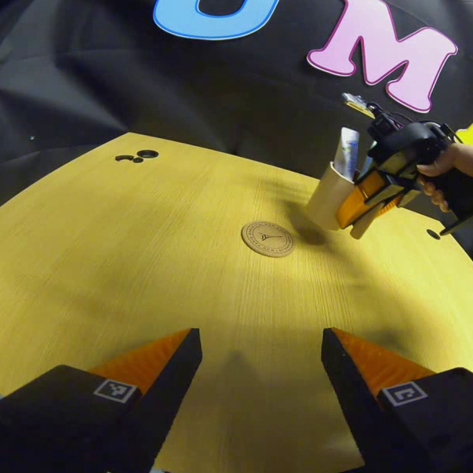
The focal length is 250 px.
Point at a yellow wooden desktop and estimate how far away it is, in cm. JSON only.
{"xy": [118, 271], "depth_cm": 23.9}
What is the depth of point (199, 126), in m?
0.568
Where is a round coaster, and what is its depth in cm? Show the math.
Position in the image: (268, 238)
Endpoints: (241, 231), (293, 246)
Apparent size = √((293 - 241)² + (246 - 231)²) = 54 px
Actual size ≈ 8.5 cm
Depth = focal length · actual size / apparent size = 250 · 8.5 / 54 = 39.4 cm
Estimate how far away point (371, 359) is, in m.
0.106
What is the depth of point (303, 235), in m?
0.420
